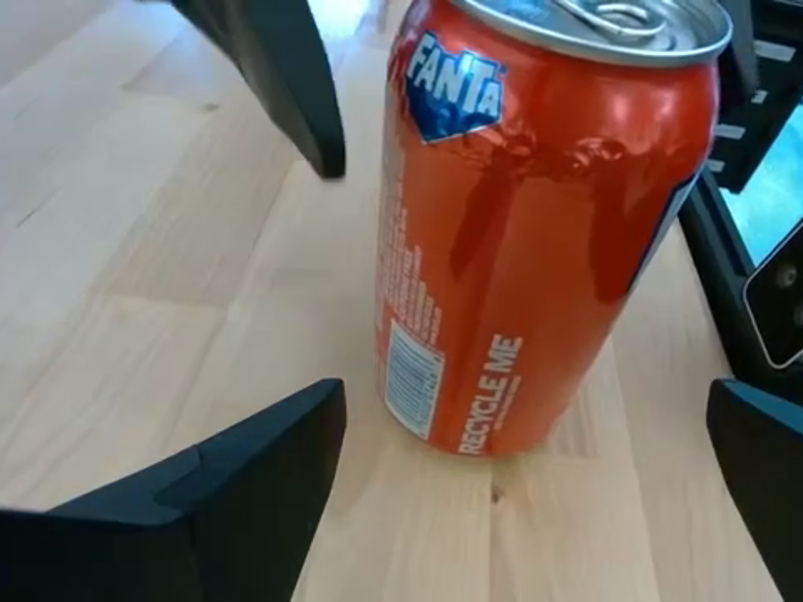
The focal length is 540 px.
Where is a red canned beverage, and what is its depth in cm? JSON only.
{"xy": [554, 94], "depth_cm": 8.4}
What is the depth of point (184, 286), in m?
0.191
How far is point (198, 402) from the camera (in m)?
0.163
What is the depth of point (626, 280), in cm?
11.3
